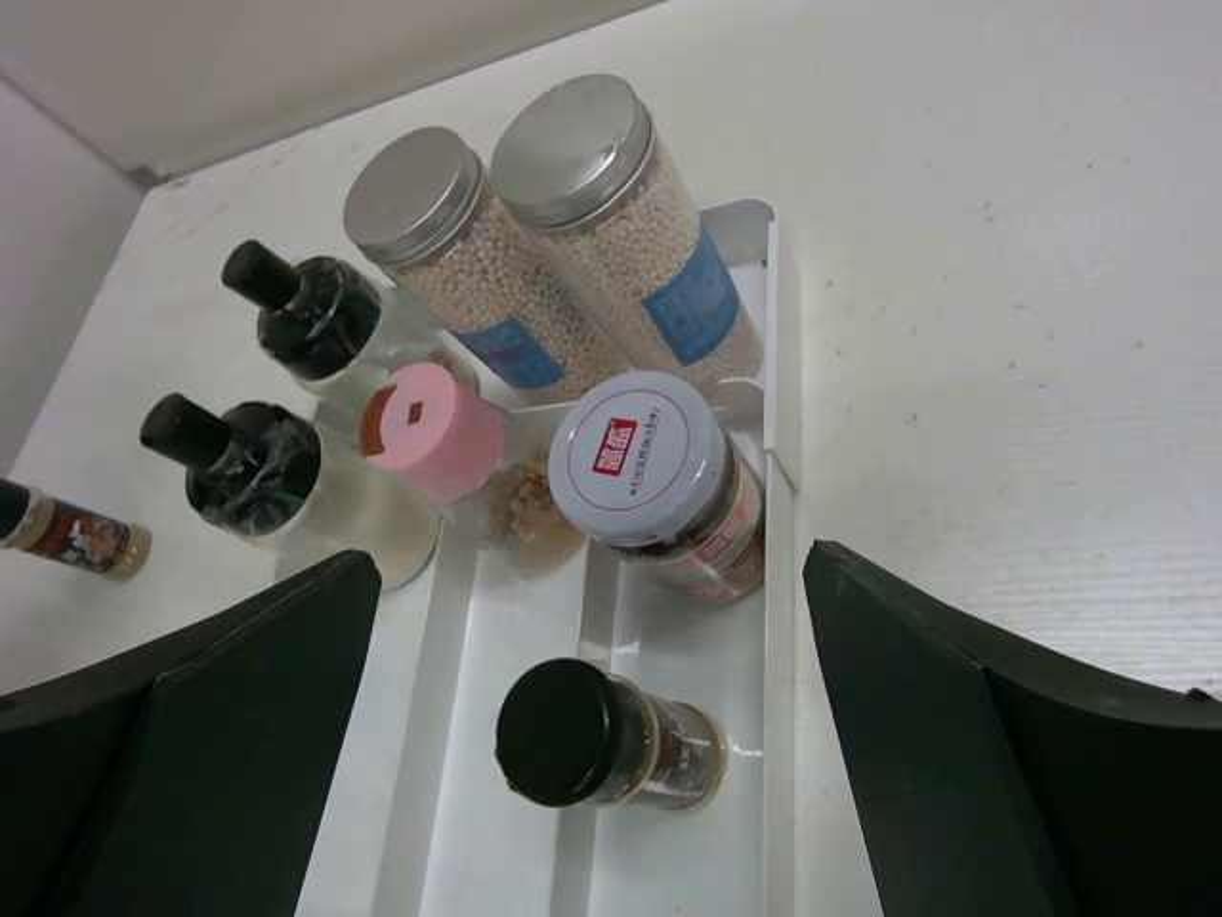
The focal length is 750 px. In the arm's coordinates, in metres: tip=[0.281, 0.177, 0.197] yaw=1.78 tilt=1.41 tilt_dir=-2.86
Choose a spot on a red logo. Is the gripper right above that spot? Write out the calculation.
Red logo: at (617, 440)
Where the gripper would land: (790, 712)
Offset right in the image ≈ -0.029 m
Offset up in the image ≈ 0.078 m
Image right, in the arm's axes = (cos(yaw), sin(yaw)) = (cos(1.78), sin(1.78)) = (-0.208, 0.978)
Image up, in the arm's axes = (-sin(yaw), cos(yaw)) = (-0.978, -0.208)
Move = offset right * image right + offset up * image up = -0.029 * (-0.208, 0.978) + 0.078 * (-0.978, -0.208) = (-0.070, -0.045) m
Target = tip + move = (0.281, 0.177) + (-0.070, -0.045) = (0.211, 0.132) m
Distance to move = sqrt((-0.070)^2 + (-0.045)^2) = 0.083 m
Lined up (within 0.02 m)? 0.083 >= 0.02, so no
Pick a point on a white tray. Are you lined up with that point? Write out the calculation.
White tray: at (468, 849)
Where the gripper would land: (790, 712)
Offset right in the image ≈ -0.150 m
Offset up in the image ≈ -0.040 m
Image right, in the arm's axes = (cos(yaw), sin(yaw)) = (cos(1.78), sin(1.78)) = (-0.208, 0.978)
Image up, in the arm's axes = (-sin(yaw), cos(yaw)) = (-0.978, -0.208)
Move = offset right * image right + offset up * image up = -0.150 * (-0.208, 0.978) + (-0.040) * (-0.978, -0.208) = (0.070, -0.138) m
Target = tip + move = (0.281, 0.177) + (0.070, -0.138) = (0.351, 0.039) m
Distance to move = sqrt(0.070^2 + (-0.138)^2) = 0.155 m
Lined up (within 0.02 m)? 0.155 >= 0.02, so no
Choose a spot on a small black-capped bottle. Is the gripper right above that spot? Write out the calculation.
Small black-capped bottle: at (273, 478)
Where the gripper would land: (790, 712)
Offset right in the image ≈ -0.179 m
Offset up in the image ≈ 0.093 m
Image right, in the arm's axes = (cos(yaw), sin(yaw)) = (cos(1.78), sin(1.78)) = (-0.208, 0.978)
Image up, in the arm's axes = (-sin(yaw), cos(yaw)) = (-0.978, -0.208)
Move = offset right * image right + offset up * image up = -0.179 * (-0.208, 0.978) + 0.093 * (-0.978, -0.208) = (-0.054, -0.194) m
Target = tip + move = (0.281, 0.177) + (-0.054, -0.194) = (0.227, -0.017) m
Distance to move = sqrt((-0.054)^2 + (-0.194)^2) = 0.201 m
Lined up (within 0.02 m)? 0.201 >= 0.02, so no
